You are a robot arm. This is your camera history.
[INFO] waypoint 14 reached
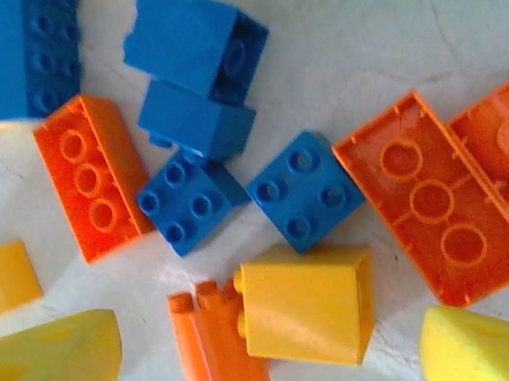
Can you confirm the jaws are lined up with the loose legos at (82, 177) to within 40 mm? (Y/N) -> N.
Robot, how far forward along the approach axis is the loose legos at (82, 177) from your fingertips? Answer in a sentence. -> Moving straight along its axis, the tool tip reaches the level of the loose legos at (82, 177) after 99 mm.
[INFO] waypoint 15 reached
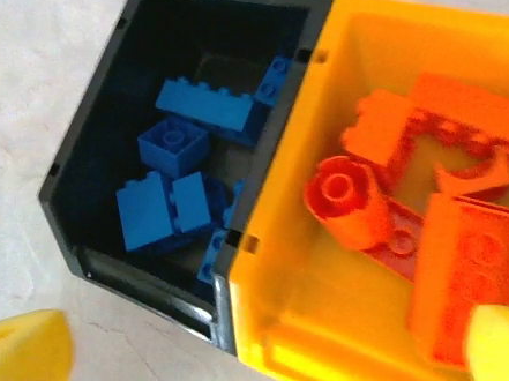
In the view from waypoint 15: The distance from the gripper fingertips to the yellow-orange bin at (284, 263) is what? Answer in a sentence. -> From the end effector fingertips to the yellow-orange bin at (284, 263) it is 125 mm.
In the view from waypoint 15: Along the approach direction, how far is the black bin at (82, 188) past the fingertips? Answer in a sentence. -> The black bin at (82, 188) lies ahead of the gripper tips, along the gripper axis, by 153 mm.
